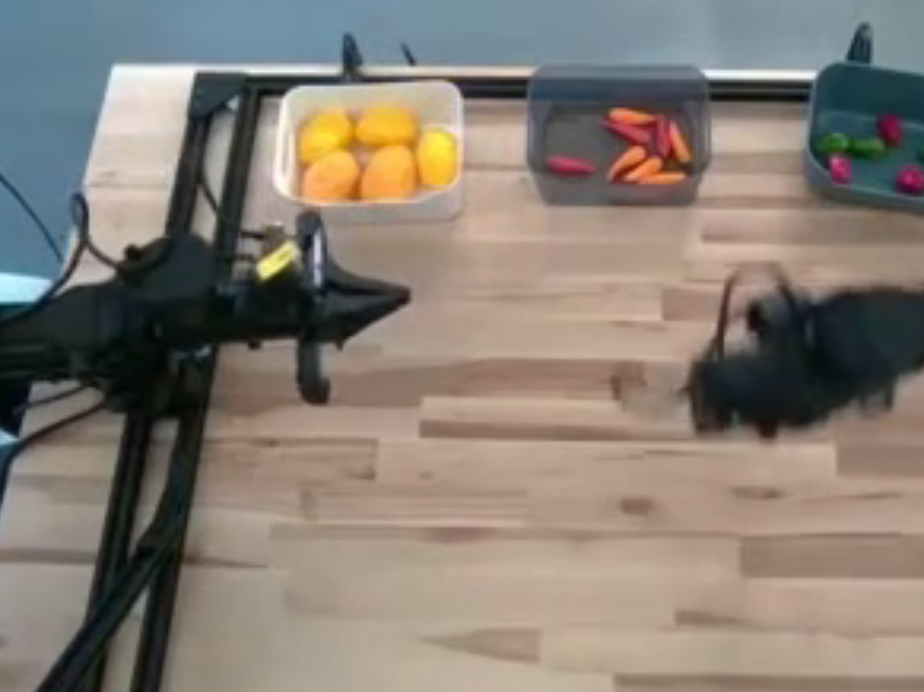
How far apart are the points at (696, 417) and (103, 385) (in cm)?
53.4
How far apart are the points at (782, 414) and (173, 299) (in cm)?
48.2
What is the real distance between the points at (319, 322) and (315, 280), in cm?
5.9
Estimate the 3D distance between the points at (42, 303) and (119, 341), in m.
0.07
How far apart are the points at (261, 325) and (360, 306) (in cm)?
8.5
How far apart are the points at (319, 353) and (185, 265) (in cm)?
12.8
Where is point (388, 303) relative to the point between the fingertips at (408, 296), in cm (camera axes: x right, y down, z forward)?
-1.5, 0.5, -1.2
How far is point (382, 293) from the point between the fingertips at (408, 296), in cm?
2.3
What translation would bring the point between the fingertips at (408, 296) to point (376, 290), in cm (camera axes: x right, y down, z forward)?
-2.7, -0.6, -1.1
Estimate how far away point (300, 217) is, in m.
0.93
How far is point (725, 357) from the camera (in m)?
0.77
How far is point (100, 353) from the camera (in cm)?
85.4
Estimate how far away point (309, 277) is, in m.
0.90
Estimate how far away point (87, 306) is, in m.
0.86
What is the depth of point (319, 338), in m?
0.88
